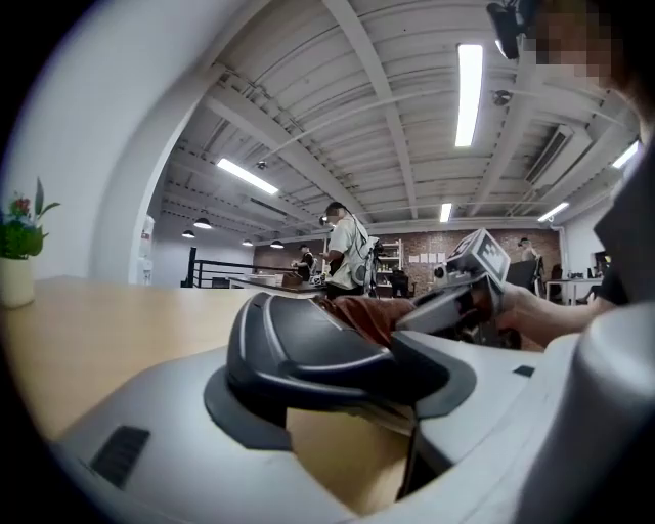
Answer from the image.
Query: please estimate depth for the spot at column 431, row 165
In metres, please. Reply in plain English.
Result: The photo places the spot at column 431, row 165 at a depth of 2.43 m.
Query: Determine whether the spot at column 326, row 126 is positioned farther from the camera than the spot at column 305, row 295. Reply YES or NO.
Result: YES.
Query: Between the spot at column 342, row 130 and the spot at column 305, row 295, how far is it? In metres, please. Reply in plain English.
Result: The actual distance between the spot at column 305, row 295 and the spot at column 342, row 130 is close to 2.45 m.
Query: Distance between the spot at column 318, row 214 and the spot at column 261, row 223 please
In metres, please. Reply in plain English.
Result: Between the spot at column 318, row 214 and the spot at column 261, row 223, the distance is 1.99 m.
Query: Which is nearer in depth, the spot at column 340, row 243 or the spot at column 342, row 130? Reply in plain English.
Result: Of the spot at column 340, row 243 and the spot at column 342, row 130, the lower depth value goes to the spot at column 340, row 243.
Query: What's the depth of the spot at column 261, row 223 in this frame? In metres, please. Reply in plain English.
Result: The distance from the camera to the spot at column 261, row 223 is 4.85 m.
